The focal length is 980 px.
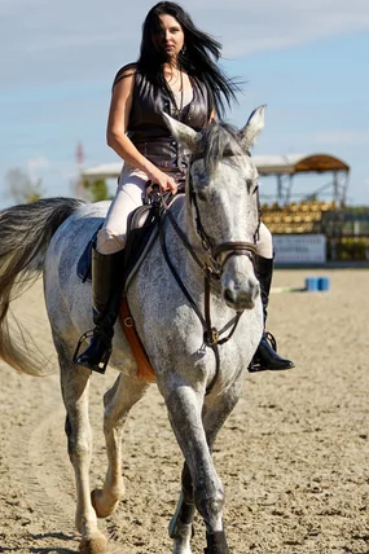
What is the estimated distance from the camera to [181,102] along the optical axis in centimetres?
531

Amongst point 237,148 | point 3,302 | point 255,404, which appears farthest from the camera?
point 255,404

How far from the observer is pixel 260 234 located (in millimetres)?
5096

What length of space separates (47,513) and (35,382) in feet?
18.0

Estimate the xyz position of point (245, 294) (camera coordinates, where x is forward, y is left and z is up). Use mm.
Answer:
(4039, -251, -72)

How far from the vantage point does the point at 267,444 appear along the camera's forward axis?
26.3 ft

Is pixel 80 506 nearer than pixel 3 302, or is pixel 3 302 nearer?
pixel 80 506

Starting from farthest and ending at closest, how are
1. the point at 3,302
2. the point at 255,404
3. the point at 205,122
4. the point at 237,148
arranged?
the point at 255,404 → the point at 3,302 → the point at 205,122 → the point at 237,148

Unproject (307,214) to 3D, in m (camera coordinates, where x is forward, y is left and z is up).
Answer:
(39.37, -4.94, 2.53)

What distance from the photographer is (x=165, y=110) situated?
523cm

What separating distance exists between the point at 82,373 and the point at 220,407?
1400 millimetres

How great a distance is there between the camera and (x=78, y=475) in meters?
5.86

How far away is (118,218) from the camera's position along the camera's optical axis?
17.0ft

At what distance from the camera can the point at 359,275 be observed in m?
29.5

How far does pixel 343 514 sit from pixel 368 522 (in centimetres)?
20

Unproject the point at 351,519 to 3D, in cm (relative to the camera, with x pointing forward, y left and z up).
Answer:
(587, -99, -144)

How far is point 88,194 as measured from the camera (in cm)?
6097

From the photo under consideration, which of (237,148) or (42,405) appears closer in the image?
(237,148)

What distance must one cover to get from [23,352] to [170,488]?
1.51 m

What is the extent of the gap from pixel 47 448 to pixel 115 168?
3859 cm

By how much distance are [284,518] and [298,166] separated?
36.1 m

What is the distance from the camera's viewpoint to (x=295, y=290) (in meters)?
22.8
